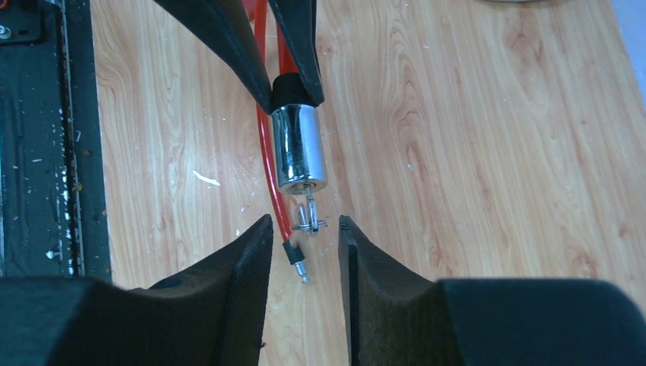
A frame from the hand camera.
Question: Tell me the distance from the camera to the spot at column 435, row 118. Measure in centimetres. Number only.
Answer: 41.7

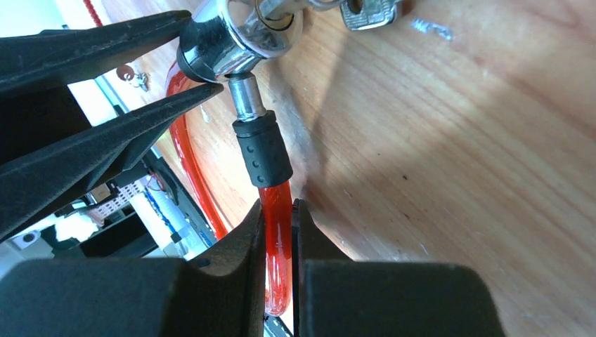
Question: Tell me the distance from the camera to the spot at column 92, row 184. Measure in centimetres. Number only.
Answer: 13.8

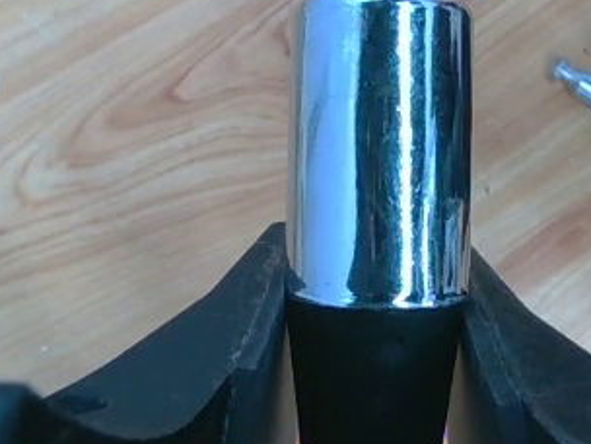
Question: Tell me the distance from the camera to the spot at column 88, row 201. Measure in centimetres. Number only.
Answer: 27.2

